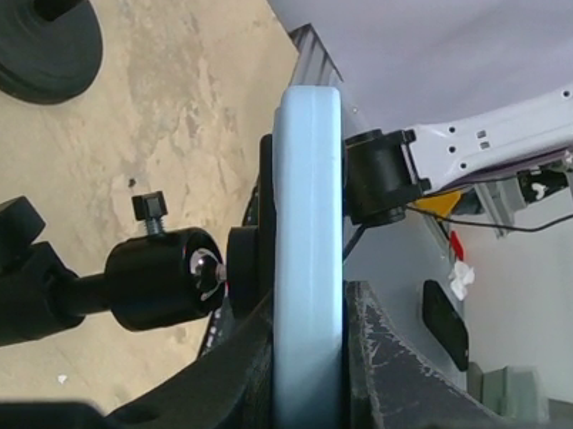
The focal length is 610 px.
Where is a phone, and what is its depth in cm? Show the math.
Location: (310, 200)
Endpoints: (274, 277), (342, 277)
Apparent size = 342 - 274 = 68 px
True size ≈ 1.2 cm
Distance = focal length × true size / apparent size = 610 × 1.2 / 68 = 10.8 cm
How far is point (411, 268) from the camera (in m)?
0.907
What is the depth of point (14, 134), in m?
0.371
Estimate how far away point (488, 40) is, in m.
0.820
